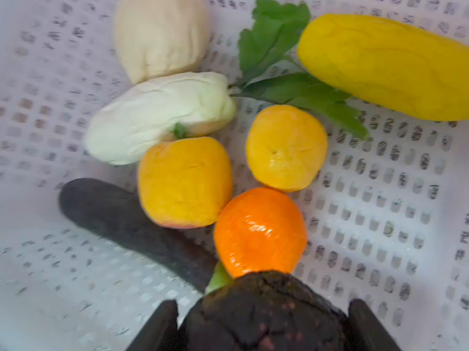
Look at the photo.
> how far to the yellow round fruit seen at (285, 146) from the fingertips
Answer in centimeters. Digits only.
10.8
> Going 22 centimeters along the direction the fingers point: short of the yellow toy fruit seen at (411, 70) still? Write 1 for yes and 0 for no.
0
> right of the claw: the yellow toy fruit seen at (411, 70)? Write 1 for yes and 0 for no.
1
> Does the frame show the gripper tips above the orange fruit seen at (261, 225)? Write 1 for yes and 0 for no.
0
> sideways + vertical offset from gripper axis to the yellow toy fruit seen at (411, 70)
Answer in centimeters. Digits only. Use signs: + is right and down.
8.7, -4.3
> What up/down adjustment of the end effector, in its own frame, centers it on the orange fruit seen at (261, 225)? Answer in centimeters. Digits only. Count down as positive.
3.9
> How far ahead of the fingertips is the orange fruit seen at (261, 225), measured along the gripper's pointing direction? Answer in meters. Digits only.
0.085
